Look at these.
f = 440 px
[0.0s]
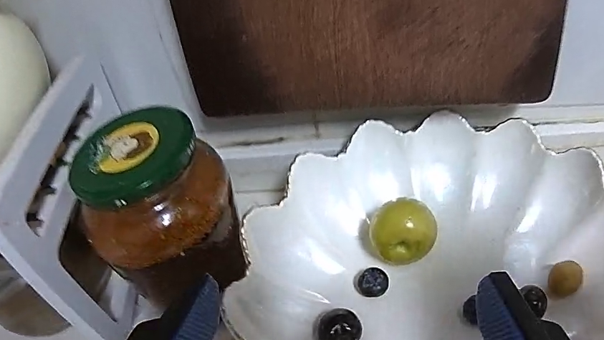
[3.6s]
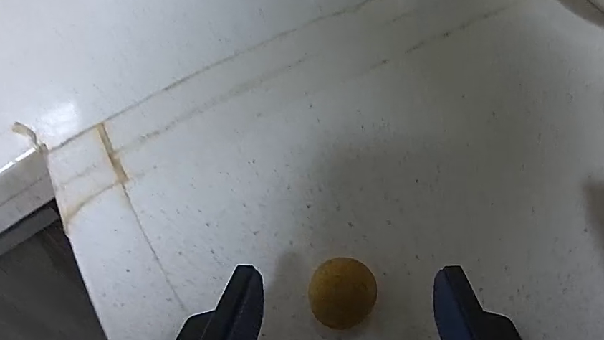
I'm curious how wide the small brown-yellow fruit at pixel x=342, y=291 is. Somewhere near 22 millimeters.
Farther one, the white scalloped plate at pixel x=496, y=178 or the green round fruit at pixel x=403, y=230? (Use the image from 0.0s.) The white scalloped plate, by depth.
